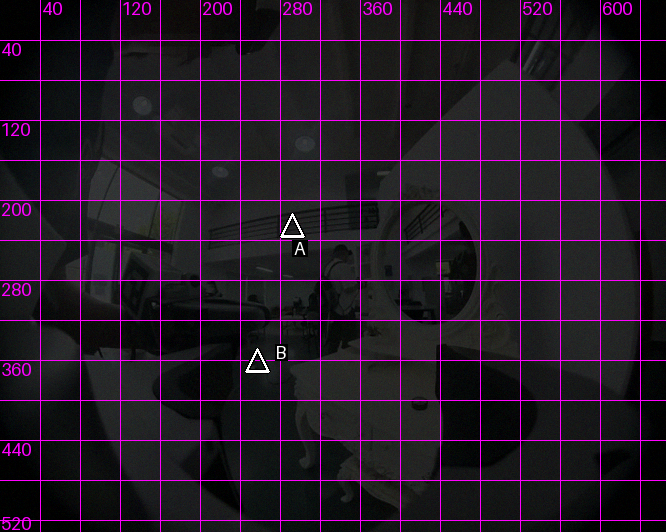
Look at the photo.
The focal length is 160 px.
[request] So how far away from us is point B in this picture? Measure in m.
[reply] 2.35 m
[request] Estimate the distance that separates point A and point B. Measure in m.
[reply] 3.06 m
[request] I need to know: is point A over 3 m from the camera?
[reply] Yes
